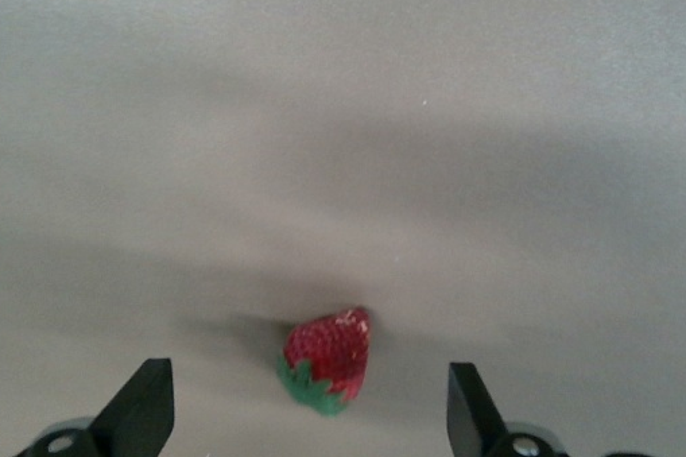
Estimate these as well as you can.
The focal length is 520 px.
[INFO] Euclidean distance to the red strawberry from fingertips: 1.0 centimetres
